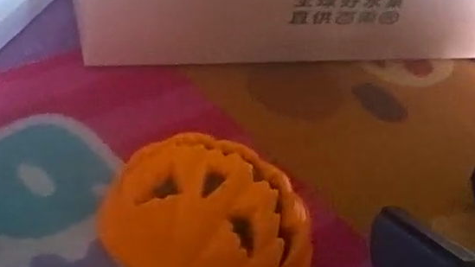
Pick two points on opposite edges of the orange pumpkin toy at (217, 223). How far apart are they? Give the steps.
Real span ≈ 5.6 cm
Edge pixels: (95, 227), (311, 221)
Apparent span = sqrt((311 - 95)^2 + (227 - 221)^2) = 216 px
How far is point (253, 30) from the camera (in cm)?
24.0
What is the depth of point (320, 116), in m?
0.23
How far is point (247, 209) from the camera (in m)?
0.15
